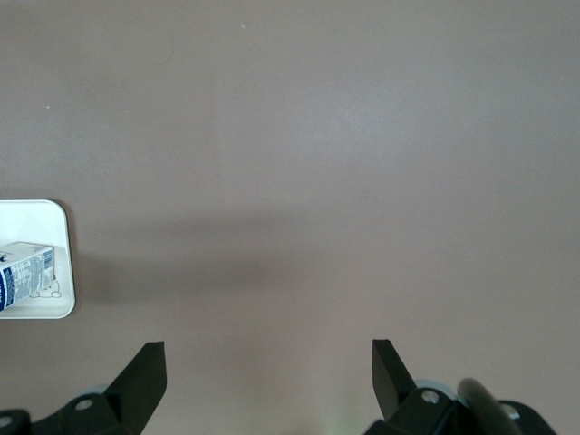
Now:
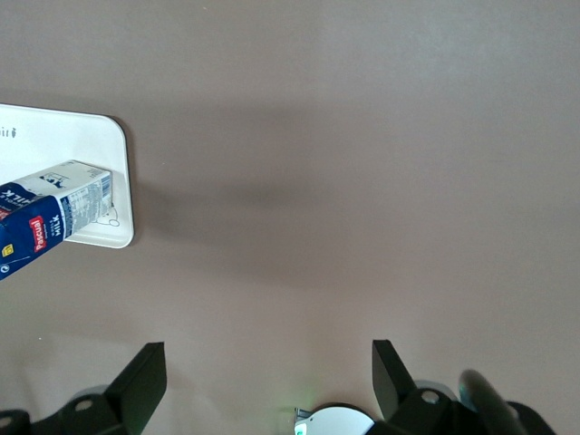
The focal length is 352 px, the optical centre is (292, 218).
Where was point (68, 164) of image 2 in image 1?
[13, 244]
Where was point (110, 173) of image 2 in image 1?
[52, 248]
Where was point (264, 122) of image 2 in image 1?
[182, 190]
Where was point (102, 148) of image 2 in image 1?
[45, 227]
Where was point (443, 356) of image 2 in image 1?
[368, 377]
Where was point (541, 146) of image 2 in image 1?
[393, 183]
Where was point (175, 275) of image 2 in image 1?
[115, 338]
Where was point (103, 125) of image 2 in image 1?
[46, 208]
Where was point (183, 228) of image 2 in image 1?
[121, 291]
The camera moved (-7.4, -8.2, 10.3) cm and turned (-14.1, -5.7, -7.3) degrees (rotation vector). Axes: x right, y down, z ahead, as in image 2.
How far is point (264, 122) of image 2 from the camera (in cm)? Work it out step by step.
Same point in image 1: (182, 190)
Lens distortion: small
Without the rotation = (182, 190) rotated by (14.1, 5.7, 7.3) degrees = (225, 89)
Shift in x = 225 − 264 = -39 px
Pixels from centre = 225 − 292 = -67 px
Depth = (focal length × move right − pixels from centre × move ahead) ÷ shift = (352 × (-7.4) − (-67) × 10.3) ÷ (-39) = (-2604.8 − (-690.1)) ÷ (-39) = -1914.7 ÷ (-39) = 49.1 cm
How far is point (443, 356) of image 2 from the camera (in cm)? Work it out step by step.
Same point in image 1: (368, 377)
Lens distortion: small
Without the rotation = (368, 377) rotated by (14.1, 5.7, 7.3) degrees = (384, 294)
Shift in y = 294 − 356 = -62 px
Pixels from centre = 294 − 218 = 76 px
Depth = (focal length × move down − pixels from centre × move ahead) ÷ shift = (352 × (-8.2) − 76 × 10.3) ÷ (-62) = (-2886.4 − 782.8) ÷ (-62) = -3669.2 ÷ (-62) = 59.2 cm
